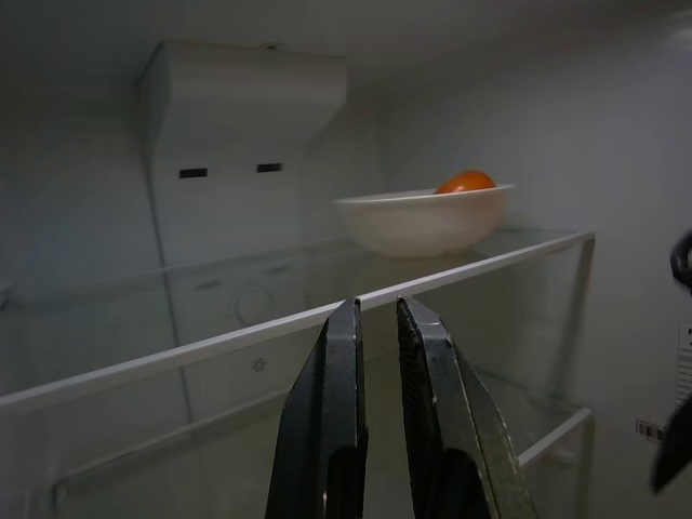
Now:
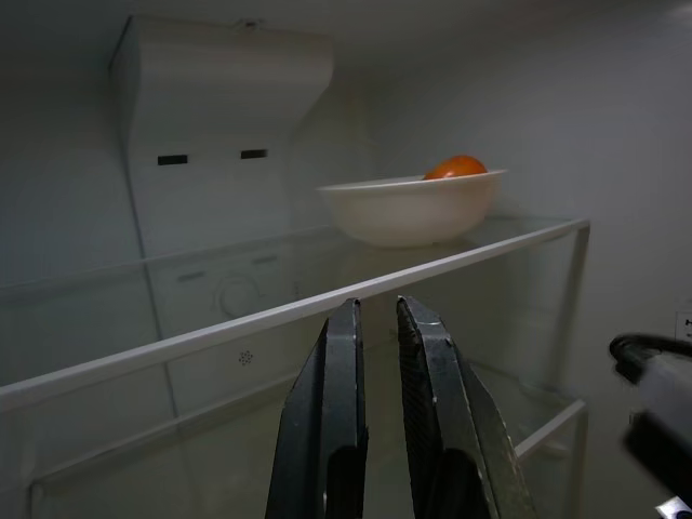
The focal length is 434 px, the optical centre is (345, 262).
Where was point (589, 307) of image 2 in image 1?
[595, 317]
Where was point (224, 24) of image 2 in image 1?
[247, 47]
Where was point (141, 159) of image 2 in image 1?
[163, 172]
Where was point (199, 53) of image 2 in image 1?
[224, 74]
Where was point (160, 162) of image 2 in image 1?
[181, 175]
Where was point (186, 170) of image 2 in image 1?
[206, 183]
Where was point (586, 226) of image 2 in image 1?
[591, 238]
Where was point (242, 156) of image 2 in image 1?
[259, 169]
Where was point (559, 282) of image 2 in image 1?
[565, 293]
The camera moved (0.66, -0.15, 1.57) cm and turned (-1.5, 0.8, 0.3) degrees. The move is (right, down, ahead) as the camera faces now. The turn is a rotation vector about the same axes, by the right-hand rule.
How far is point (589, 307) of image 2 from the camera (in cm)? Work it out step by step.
Same point in image 1: (595, 317)
Lens distortion: small
Without the rotation = (595, 317) rotated by (1.5, -0.8, -0.3) degrees = (587, 304)
Shift in y = 304 - 307 = -3 px, too small to triangulate
Estimated depth: about 38.6 cm
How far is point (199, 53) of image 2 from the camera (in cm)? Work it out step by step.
Same point in image 1: (224, 74)
Lens distortion: small
Without the rotation = (224, 74) rotated by (1.5, -0.8, -0.3) degrees = (215, 60)
Shift in x = 215 - 199 = 16 px
Pixels from centre = 215 - 345 = -130 px
Depth = (focal length * move right - pixels from centre * move ahead) / shift = (434 * 0.66 - (-130) * 1.57) / 16 = (286.44 - (-204.1)) / 16 = 490.54 / 16 = 30.7 cm
